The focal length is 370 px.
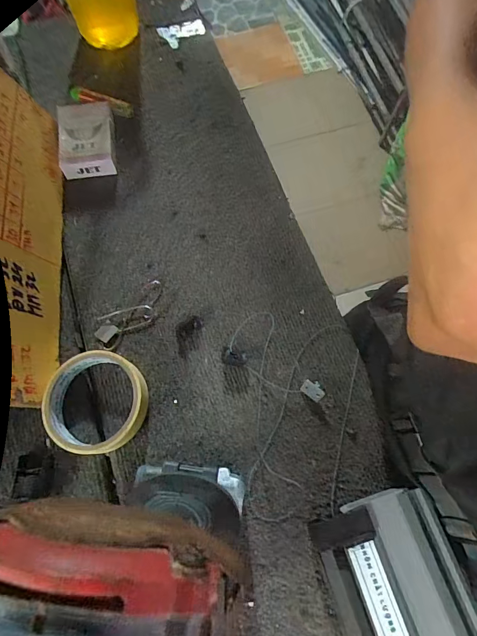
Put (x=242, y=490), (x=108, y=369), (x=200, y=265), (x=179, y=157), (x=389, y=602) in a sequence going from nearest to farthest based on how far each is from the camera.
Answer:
(x=242, y=490)
(x=389, y=602)
(x=108, y=369)
(x=200, y=265)
(x=179, y=157)

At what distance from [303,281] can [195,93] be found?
0.919ft

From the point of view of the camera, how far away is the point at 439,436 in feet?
0.88

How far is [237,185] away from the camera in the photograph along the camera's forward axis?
43.5 centimetres

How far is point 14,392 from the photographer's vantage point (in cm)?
31.3

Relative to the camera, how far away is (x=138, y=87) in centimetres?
46.9

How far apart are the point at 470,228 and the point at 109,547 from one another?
141 mm

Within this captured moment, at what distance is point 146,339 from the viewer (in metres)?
0.37

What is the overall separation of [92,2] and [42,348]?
408mm

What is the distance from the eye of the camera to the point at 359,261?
1.66 metres

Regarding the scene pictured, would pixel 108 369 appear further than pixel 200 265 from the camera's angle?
No

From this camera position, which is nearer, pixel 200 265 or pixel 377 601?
pixel 377 601

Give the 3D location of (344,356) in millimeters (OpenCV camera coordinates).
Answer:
(105, 38, 371)

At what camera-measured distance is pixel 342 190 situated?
178.3cm

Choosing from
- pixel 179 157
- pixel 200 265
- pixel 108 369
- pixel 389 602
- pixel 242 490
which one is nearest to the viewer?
pixel 242 490

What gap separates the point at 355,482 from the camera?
332 mm

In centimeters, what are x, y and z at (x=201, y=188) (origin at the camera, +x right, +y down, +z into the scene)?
(-4.3, -14.9, 43.2)

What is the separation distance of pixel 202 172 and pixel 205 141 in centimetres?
4.4

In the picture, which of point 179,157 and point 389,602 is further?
point 179,157

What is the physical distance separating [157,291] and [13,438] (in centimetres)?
18.8

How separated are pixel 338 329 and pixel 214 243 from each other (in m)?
0.16

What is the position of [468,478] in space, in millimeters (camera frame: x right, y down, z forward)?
(152, 107, 248)

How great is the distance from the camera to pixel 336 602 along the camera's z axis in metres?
0.30
